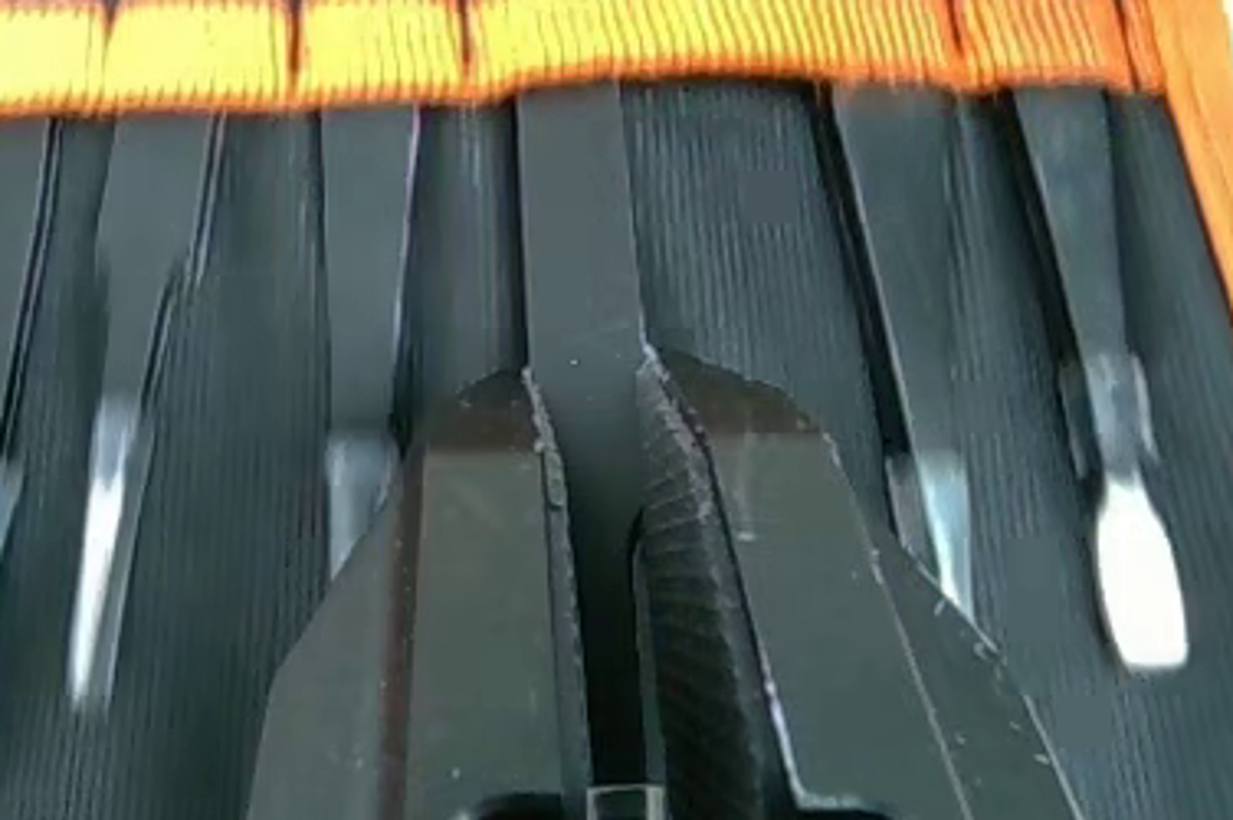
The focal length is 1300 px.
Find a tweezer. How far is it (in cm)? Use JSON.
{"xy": [165, 159], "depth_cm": 11.0}
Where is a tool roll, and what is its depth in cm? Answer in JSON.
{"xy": [355, 365], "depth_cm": 10.6}
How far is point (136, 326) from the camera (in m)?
0.106
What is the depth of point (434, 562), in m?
0.068
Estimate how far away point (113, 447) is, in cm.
10.5
